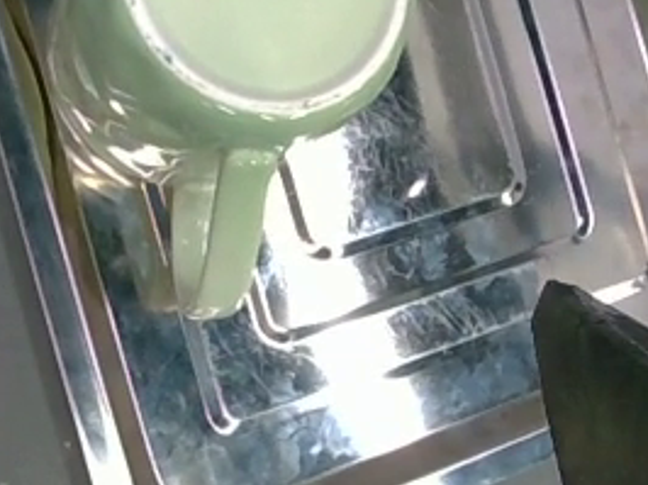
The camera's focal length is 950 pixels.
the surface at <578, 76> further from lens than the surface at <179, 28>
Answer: yes
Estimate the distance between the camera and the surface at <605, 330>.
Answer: 12.4 centimeters
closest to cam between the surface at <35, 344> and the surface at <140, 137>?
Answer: the surface at <140, 137>
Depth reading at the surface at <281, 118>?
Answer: 21.8 centimeters
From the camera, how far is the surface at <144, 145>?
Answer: 24.1 centimeters
